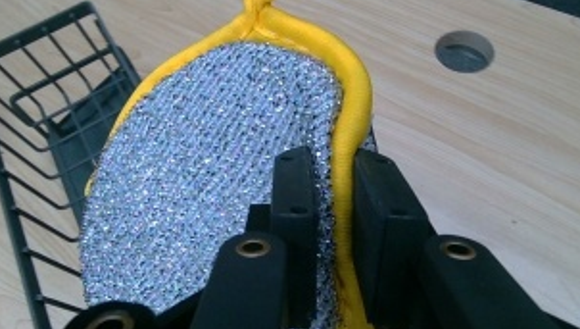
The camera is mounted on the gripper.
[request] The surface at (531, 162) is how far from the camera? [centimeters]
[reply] 30.1 centimeters.
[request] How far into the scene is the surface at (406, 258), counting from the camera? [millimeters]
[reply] 74 millimeters.
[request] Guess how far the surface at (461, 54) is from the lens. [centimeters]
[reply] 36.5 centimeters.
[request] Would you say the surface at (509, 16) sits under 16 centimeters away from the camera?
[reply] Nope.
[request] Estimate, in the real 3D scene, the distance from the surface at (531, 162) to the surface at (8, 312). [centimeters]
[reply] 38.4 centimeters.
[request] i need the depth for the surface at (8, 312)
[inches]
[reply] 11.3 inches.
